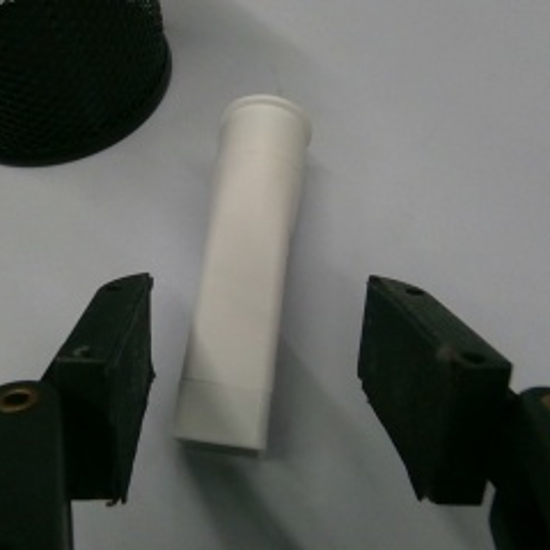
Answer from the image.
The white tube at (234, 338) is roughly 18 mm across.
